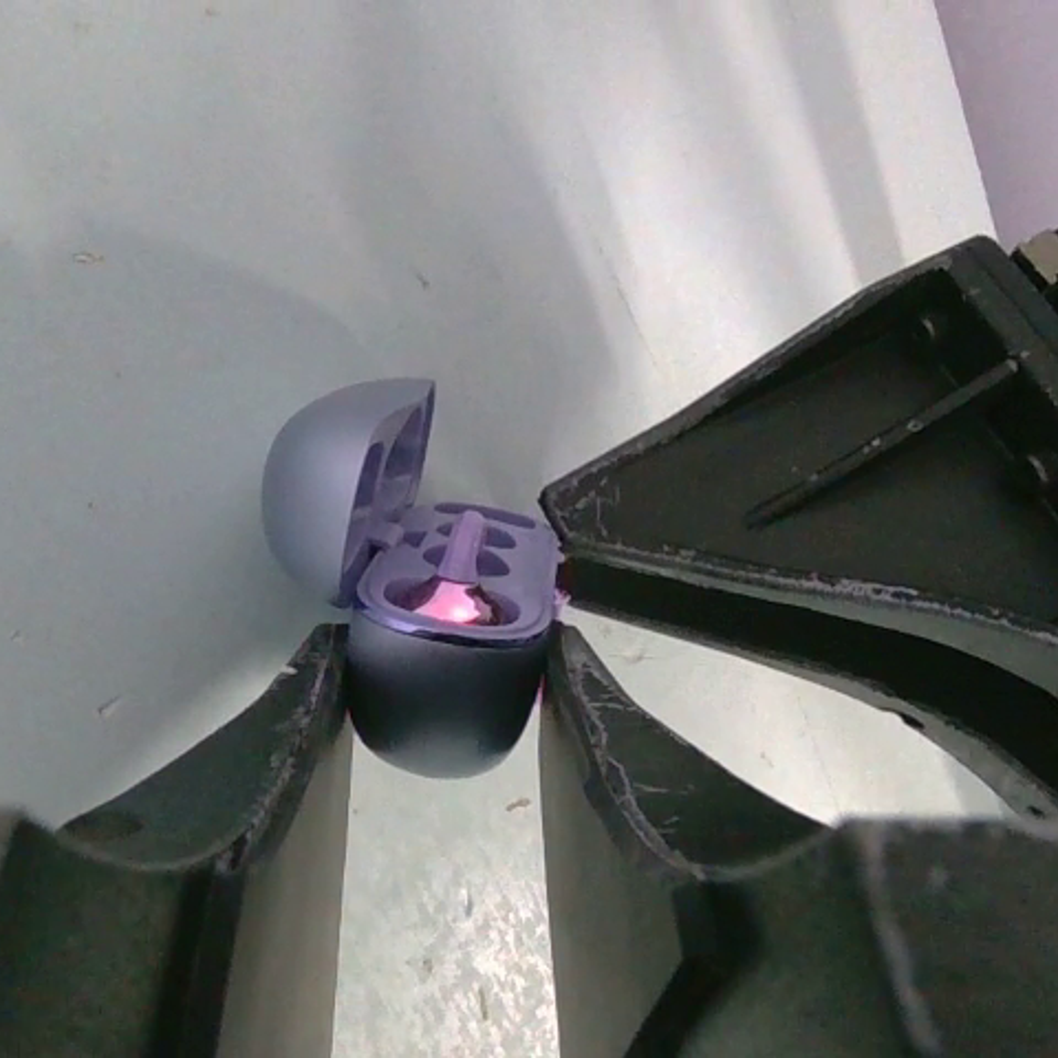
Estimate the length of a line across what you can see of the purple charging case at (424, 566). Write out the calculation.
Physical span: about 5.6 cm
Endpoints: (341, 391), (510, 747)
Apparent span = sqrt((510 - 341)^2 + (747 - 391)^2) = 394 px
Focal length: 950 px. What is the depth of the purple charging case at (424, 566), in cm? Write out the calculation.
Depth = focal length * physical span / apparent span = 950 * 5.6 / 394 = 13.5 cm
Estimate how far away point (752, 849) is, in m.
0.07
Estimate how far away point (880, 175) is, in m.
0.42
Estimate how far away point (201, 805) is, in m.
0.08
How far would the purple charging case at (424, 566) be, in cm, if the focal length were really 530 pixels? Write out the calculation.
Depth = focal length * physical span / apparent span = 530 * 5.6 / 394 = 7.5 cm
